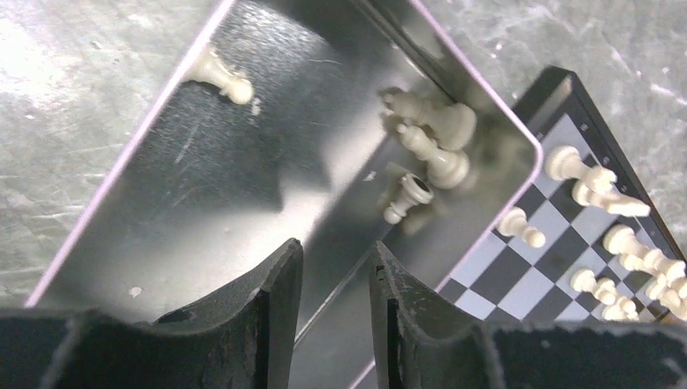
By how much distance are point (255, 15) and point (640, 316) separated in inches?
14.06

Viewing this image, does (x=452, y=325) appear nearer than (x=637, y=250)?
Yes

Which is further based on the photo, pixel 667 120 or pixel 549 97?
pixel 667 120

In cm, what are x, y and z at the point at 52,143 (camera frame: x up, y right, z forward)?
(1.7, -9.5, 12.6)

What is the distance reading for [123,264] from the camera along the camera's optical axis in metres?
0.149

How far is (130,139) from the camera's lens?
5.23 inches

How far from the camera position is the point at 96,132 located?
12.9cm

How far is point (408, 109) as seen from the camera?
0.502 ft

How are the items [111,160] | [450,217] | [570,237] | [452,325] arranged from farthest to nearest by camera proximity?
1. [570,237]
2. [450,217]
3. [111,160]
4. [452,325]

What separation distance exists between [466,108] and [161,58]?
0.372ft

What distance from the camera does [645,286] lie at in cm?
28.0

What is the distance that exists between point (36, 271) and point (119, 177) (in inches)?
1.96

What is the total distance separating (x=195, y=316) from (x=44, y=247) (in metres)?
0.101

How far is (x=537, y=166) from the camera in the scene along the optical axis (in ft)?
0.448

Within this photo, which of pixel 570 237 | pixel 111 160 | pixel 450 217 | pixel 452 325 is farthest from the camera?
pixel 570 237

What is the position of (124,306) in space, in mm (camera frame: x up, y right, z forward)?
(-46, -90, 157)

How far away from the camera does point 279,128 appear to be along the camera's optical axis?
147 mm

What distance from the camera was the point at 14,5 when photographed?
10.9 cm

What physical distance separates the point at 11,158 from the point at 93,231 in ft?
0.109

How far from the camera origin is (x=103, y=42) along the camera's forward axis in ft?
0.389

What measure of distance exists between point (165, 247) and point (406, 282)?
0.102 m

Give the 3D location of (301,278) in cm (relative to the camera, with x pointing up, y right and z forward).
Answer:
(-3.1, -1.6, 14.0)

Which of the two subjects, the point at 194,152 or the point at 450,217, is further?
the point at 450,217
